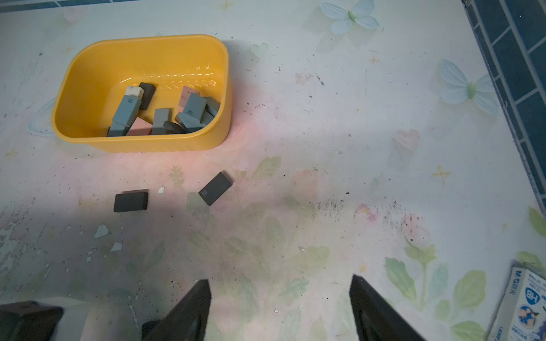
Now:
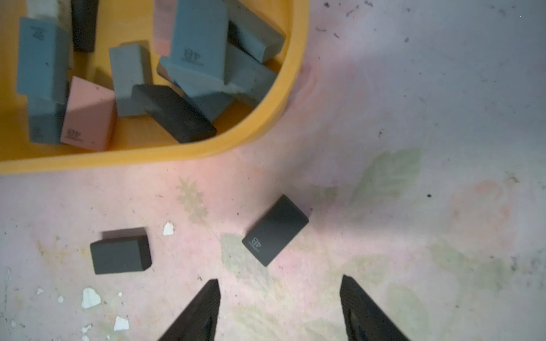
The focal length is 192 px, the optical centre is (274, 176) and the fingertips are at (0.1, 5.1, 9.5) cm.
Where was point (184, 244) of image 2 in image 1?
[167, 197]
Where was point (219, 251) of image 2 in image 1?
[185, 201]
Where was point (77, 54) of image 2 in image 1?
[139, 110]
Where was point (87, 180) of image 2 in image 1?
[123, 165]
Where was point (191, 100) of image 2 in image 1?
[186, 129]
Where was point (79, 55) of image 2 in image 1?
[140, 110]
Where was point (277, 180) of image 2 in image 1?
[220, 167]
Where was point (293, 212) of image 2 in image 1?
[224, 179]
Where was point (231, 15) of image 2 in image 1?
[207, 102]
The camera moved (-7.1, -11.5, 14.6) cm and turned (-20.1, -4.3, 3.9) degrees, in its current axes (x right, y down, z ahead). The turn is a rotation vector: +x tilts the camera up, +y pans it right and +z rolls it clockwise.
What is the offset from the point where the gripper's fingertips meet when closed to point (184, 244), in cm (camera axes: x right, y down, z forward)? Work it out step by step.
Same point in image 1: (167, 197)
Lens distortion: small
Without the rotation = (167, 197) rotated by (20.1, 4.3, -3.9) degrees = (183, 136)
Disparity in y = 136 - 244 = -108 px
Pixels from centre = 136 - 176 = -40 px
Depth = (focal length · move down - pixels from centre · move ahead) / disparity = (192 · (-11.5) - (-40) · 14.6) / (-108) = (-2208 - (-584)) / (-108) = -1624 / (-108) = 15.0 cm
Right of the camera ≈ -7.2 cm
Down from the camera ≈ 5.0 cm
Offset = (right, down, depth) - fingertips = (-7.2, 5.0, 15.0) - (0.1, 5.1, 9.5) = (-7.3, -0.1, 5.5) cm
Between the fingers? no
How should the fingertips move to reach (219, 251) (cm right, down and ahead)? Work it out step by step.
Same point in image 1: (185, 201)
Lens distortion: small
Without the rotation = (185, 201) rotated by (20.1, 4.3, -3.9) degrees = (201, 139)
Disparity in y = 139 - 251 = -112 px
Pixels from centre = 139 - 176 = -37 px
Depth = (focal length · move down - pixels from centre · move ahead) / disparity = (192 · (-11.5) - (-37) · 14.6) / (-112) = (-2208 - (-540.2)) / (-112) = -1667.8 / (-112) = 14.9 cm
Right of the camera ≈ -4.3 cm
Down from the camera ≈ 5.5 cm
Offset = (right, down, depth) - fingertips = (-4.3, 5.5, 14.9) - (0.1, 5.1, 9.5) = (-4.4, 0.4, 5.4) cm
Between the fingers? no
